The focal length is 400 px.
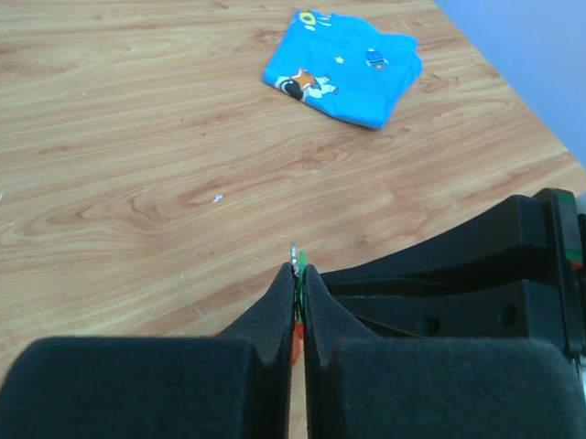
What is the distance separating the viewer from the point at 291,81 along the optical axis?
44.5 centimetres

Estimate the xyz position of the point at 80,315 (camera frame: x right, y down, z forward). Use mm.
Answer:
(-150, 68, 279)

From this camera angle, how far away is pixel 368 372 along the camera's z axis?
33 millimetres

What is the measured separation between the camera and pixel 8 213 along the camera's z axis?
0.300 m

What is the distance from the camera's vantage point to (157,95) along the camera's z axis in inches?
15.68

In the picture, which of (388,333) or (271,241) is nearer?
(388,333)

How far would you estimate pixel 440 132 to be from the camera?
50.4cm

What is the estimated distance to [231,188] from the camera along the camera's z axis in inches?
14.51

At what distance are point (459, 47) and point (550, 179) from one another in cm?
26.1

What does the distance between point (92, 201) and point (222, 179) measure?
0.111m

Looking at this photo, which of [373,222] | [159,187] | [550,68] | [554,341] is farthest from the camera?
[550,68]

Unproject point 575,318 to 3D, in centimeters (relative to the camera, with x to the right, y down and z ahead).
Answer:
(8.7, 3.1, 11.9)

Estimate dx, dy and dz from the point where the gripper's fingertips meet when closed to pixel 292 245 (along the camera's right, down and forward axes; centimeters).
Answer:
(-0.3, 0.3, 20.4)

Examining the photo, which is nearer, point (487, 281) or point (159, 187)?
point (487, 281)

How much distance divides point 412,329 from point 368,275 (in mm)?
33

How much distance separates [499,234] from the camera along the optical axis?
0.139 meters

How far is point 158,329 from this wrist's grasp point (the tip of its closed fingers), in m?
0.183

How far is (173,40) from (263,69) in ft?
0.340

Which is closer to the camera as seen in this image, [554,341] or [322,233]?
[554,341]

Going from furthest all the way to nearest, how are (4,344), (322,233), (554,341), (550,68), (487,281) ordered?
(550,68) > (322,233) > (4,344) > (487,281) > (554,341)

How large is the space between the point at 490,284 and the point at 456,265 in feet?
0.063

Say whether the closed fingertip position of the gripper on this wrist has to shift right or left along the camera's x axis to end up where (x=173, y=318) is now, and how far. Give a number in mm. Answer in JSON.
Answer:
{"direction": "left", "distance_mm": 92}

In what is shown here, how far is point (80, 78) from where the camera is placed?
381mm

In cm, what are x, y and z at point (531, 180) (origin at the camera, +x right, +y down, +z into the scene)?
(31.5, -5.1, 51.1)

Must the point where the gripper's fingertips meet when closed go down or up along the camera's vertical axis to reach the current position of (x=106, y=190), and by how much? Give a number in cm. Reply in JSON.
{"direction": "up", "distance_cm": 4.4}

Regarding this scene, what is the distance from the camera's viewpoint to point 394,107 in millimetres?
500

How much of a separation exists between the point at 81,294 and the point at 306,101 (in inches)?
11.83
